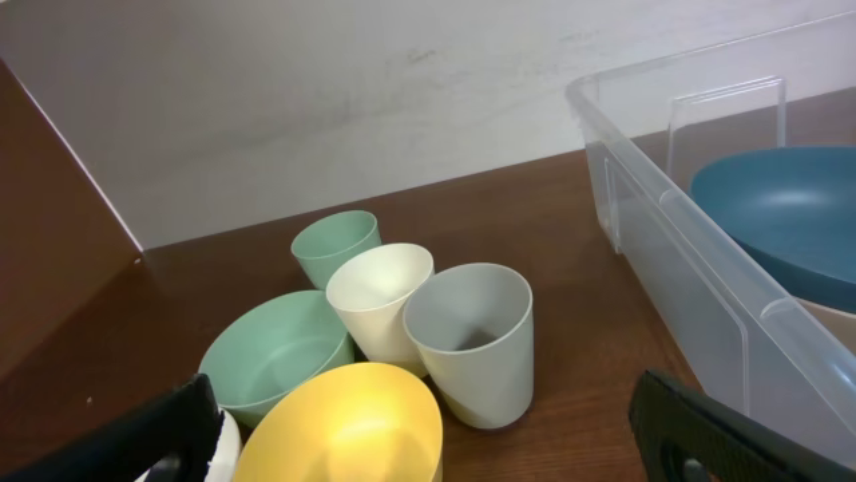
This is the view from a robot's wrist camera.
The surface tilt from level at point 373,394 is 81 deg.
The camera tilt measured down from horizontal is 30 deg.
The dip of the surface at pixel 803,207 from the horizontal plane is 13 deg.
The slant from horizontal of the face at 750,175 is 71 deg.
